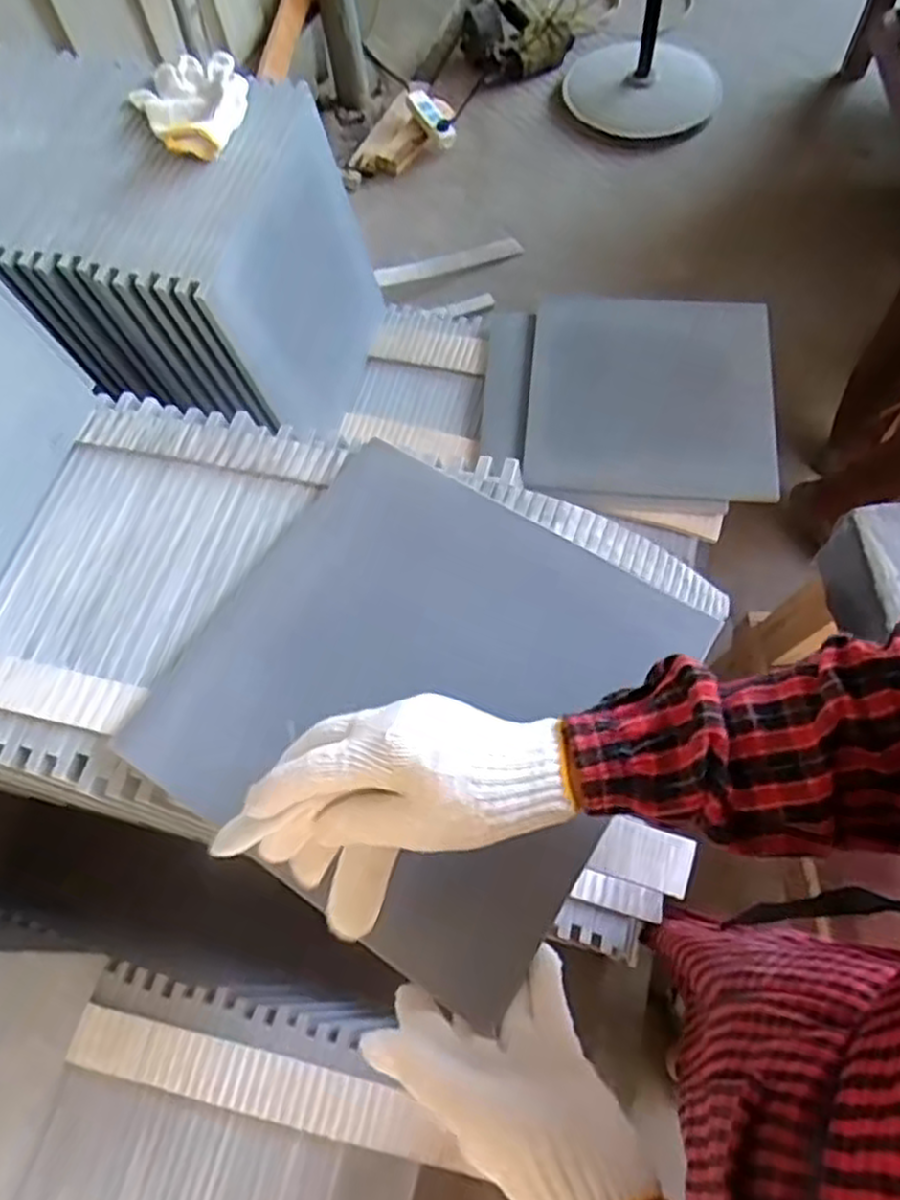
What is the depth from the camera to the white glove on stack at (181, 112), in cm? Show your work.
Edge pixels: (154, 136), (234, 60)
Physical span across the line of sight ≈ 11.6 cm
Span in pixels = √((234 − 154)² + (136 − 60)²) = 110 px
Focal length ≈ 750 px
Distance from the camera = focal length × physical span ÷ span in pixels = 750 × 11.6 ÷ 110 = 79.1 cm
